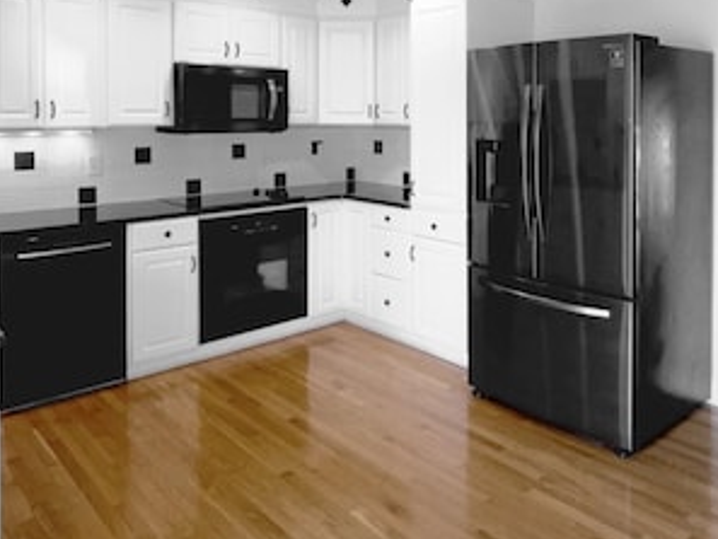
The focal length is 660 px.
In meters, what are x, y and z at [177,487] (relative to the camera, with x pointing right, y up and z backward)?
(-0.71, -0.84, -2.83)

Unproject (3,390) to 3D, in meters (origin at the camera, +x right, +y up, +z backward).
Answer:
(-1.73, -0.55, -3.46)

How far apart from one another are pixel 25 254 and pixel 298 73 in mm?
2116

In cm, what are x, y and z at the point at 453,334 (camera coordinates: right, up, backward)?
(57, -36, -396)

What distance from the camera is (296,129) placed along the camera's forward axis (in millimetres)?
4989

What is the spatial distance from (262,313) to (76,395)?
1.14 m

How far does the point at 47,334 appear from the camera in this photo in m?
3.50

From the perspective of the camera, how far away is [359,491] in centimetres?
275

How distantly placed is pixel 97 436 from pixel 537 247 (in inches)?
87.7

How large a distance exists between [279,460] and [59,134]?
7.83 ft

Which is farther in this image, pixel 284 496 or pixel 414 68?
pixel 414 68

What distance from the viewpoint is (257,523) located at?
258cm

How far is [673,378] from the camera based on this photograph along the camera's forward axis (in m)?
3.11

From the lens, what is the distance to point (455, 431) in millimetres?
3223

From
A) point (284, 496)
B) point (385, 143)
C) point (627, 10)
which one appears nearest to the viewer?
point (284, 496)

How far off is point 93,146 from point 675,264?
3.40 m

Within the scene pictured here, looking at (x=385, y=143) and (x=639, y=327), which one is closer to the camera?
(x=639, y=327)

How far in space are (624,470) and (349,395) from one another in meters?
1.41

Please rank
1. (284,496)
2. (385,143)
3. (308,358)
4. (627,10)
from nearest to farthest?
(284,496)
(627,10)
(308,358)
(385,143)

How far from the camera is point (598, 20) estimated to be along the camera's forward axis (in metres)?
3.51

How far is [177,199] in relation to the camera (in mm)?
4459

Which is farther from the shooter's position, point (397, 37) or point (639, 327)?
point (397, 37)

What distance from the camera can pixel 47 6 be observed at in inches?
139
